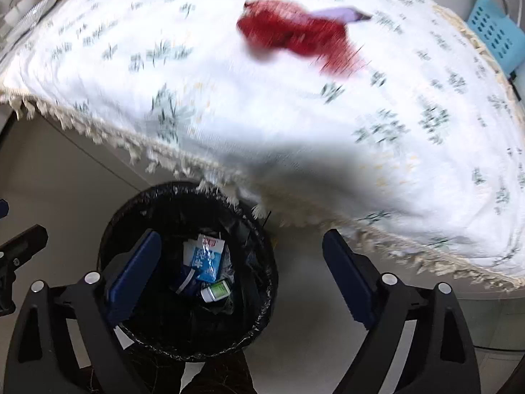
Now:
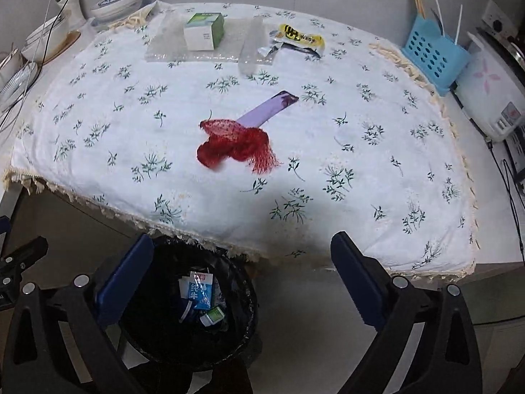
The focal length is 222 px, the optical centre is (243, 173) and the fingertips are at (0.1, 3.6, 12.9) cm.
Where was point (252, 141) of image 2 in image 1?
[324, 27]
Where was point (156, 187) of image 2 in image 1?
[160, 76]
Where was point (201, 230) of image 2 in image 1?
[224, 151]
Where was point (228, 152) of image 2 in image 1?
[285, 40]
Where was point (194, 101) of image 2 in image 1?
out of view
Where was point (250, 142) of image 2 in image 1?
[322, 28]
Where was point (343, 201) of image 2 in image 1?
[443, 146]
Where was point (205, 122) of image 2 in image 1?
[253, 3]
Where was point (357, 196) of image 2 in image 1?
[455, 145]
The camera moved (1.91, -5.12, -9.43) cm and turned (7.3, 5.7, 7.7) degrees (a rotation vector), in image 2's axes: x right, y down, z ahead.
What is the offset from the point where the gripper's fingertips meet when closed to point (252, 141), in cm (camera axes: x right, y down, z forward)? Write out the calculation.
Match in image 1: (324, 27)
Lens distortion: too large to triangulate
Depth: about 22.6 cm
Right of the camera = (x - centre x) * depth / focal length = (252 - 243) * 22.6 / 222 = 0.9 cm
Down from the camera = (y - centre y) * depth / focal length = (141 - 173) * 22.6 / 222 = -3.3 cm
Offset = (right, down, depth) - fingertips = (0.9, -3.3, 22.6) - (0.1, 3.6, 12.9) = (0.8, -6.9, 9.7) cm
Would closing now pinch that exact spot? no
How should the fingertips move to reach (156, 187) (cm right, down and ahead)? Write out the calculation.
Match in image 1: (160, 76)
Lens distortion: too large to triangulate
Depth: about 21.8 cm
Right of the camera: about -9.0 cm
Down from the camera: about 1.4 cm
Offset = (right, down, depth) - fingertips = (-9.0, 1.4, 21.8) - (0.1, 3.6, 12.9) = (-9.1, -2.2, 8.9) cm
Would closing now pinch that exact spot? no
